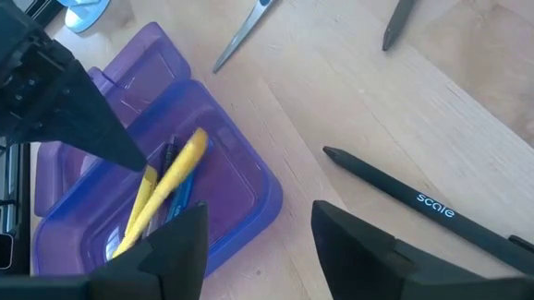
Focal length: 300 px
### Give me the fingertip distance to the black pen seen at 423,205. (in mm) A rough figure will do. Tell me briefly.
105 millimetres away.

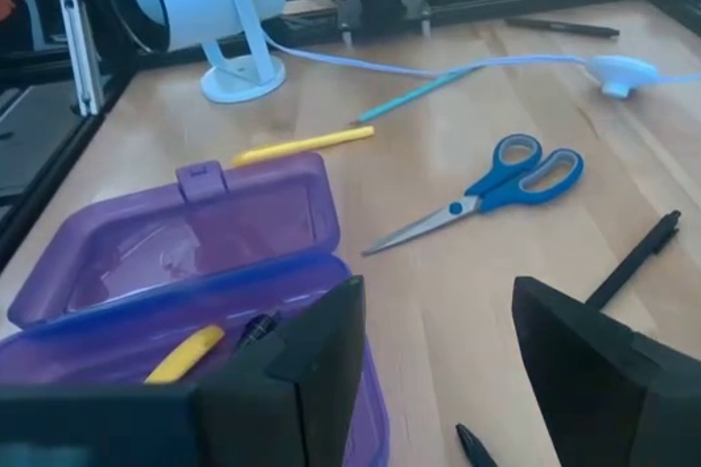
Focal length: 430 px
### Give me the fingertip distance to the scissors seen at 491,190. (in mm) A rough figure will do. Tell me briefly.
245 millimetres away.

